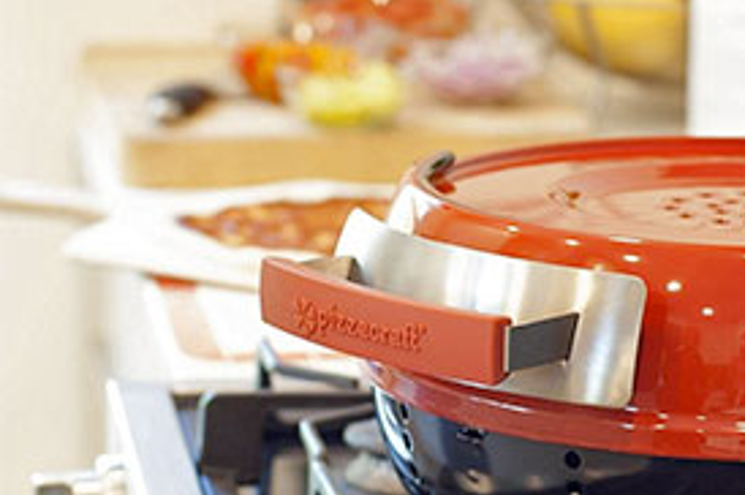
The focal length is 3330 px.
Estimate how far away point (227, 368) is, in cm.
225.0
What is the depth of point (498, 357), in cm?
168.2
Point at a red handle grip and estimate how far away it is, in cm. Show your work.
Location: (382, 325)
Edges: (259, 289), (504, 360)
Size in pixels = sqrt((504 - 259)^2 + (360 - 289)^2) = 255 px
True size: about 13.1 cm
Depth = focal length * true size / size in pixels = 3330 * 13.1 / 255 = 171.1 cm
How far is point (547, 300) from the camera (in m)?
1.701
